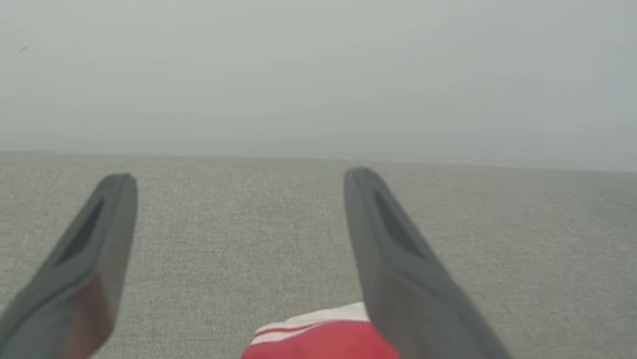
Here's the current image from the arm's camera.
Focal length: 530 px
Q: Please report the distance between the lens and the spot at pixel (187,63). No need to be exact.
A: It's roughly 23 in from the lens.
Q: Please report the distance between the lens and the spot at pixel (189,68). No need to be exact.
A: It's roughly 23 in from the lens.
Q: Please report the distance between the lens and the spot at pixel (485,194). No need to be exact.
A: It's roughly 18 in from the lens.
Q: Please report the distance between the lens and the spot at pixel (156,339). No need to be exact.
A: It's roughly 11 in from the lens.
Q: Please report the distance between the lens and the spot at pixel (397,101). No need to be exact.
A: It's roughly 25 in from the lens.
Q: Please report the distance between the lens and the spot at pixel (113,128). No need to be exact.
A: It's roughly 24 in from the lens.
